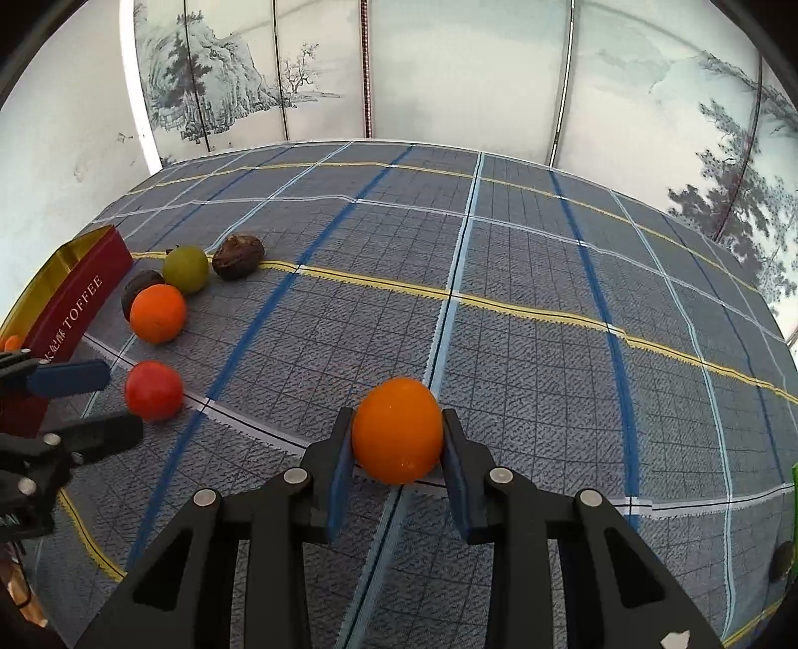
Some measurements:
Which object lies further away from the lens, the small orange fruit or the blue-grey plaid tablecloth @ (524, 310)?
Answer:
blue-grey plaid tablecloth
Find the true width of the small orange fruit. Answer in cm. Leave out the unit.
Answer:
3
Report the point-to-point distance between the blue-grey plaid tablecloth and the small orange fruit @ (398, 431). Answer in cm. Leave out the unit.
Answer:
12
